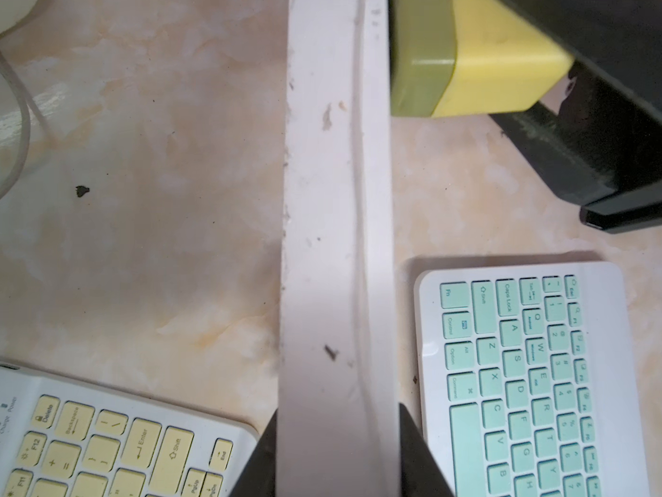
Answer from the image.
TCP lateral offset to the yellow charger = 33 mm right
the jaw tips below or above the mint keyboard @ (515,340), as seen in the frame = below
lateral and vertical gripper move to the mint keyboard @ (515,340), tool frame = 111 mm right; 51 mm down
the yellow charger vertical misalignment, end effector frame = 90 mm up
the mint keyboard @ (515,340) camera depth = 198 mm
